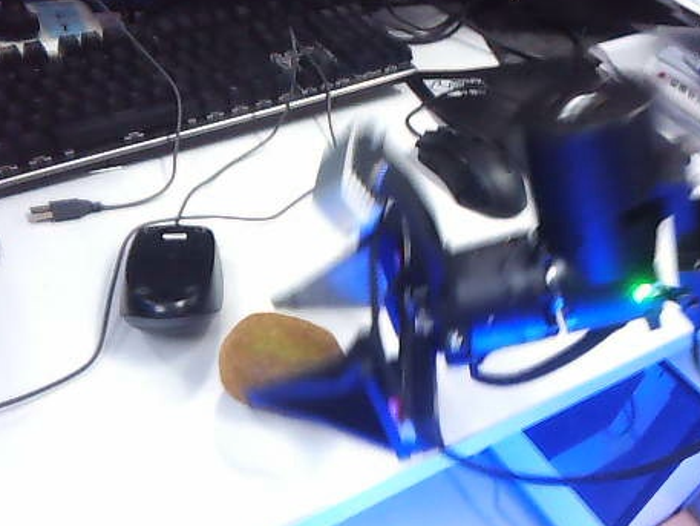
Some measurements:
| camera depth of the surface at (546, 31) (inches) | 34.7 |
| distance from the surface at (546, 31) to the surface at (532, 236) (inches) | 25.1 |
| the surface at (144, 483) distance from lens (inches) | 14.1 |
| distance camera to the surface at (415, 215) (inches) | 12.7 |
